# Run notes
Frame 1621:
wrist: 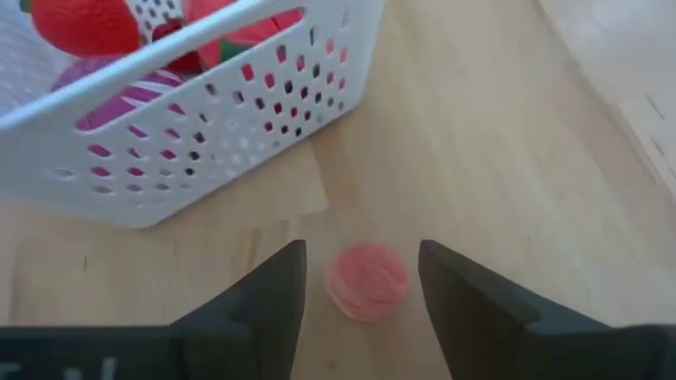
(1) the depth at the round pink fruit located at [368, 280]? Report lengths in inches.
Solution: 5.4 inches.
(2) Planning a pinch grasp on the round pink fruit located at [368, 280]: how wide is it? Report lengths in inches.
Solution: 1.2 inches.
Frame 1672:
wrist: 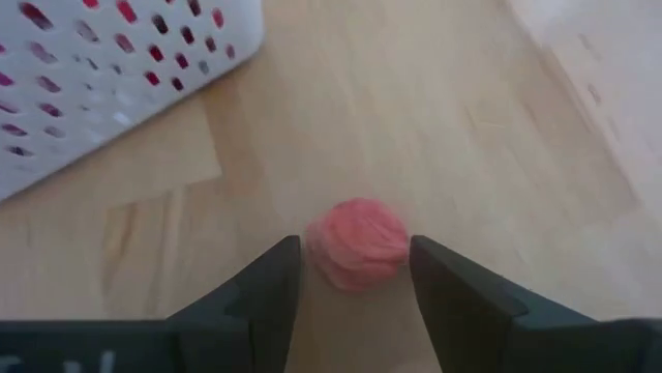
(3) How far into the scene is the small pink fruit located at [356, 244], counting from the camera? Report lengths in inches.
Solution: 4.3 inches.
